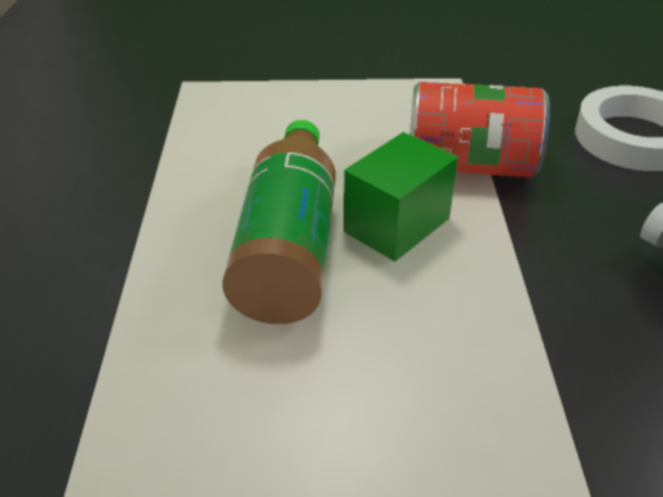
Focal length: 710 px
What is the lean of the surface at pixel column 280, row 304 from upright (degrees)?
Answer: 0
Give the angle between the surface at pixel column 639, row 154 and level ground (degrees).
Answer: 90
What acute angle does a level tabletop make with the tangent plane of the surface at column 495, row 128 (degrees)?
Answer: 56
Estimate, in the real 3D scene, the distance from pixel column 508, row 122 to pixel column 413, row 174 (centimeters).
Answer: 10
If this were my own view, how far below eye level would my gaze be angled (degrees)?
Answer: 42
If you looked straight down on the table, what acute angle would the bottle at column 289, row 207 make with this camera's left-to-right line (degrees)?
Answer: 86
